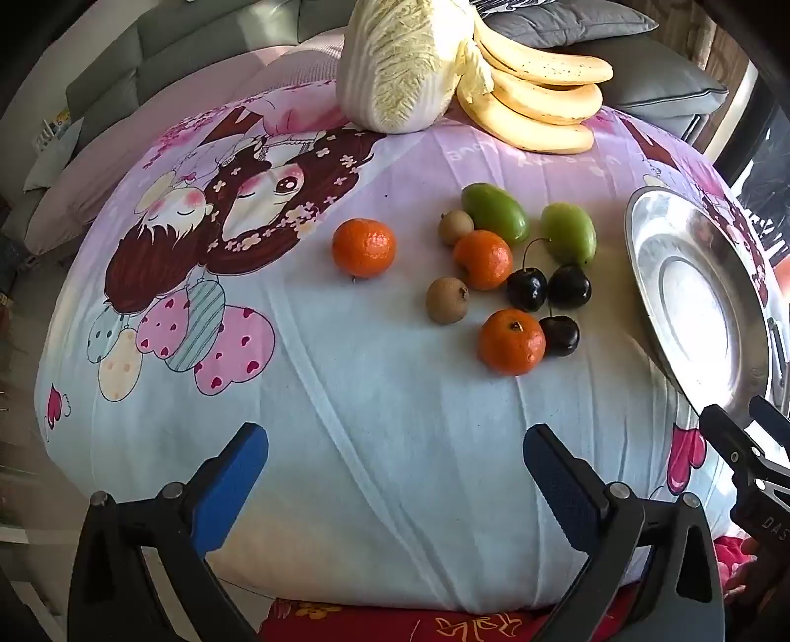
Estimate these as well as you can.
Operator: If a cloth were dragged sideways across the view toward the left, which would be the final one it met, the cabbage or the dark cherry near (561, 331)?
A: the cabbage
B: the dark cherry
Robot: A
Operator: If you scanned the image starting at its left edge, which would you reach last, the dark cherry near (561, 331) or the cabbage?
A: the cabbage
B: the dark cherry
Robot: B
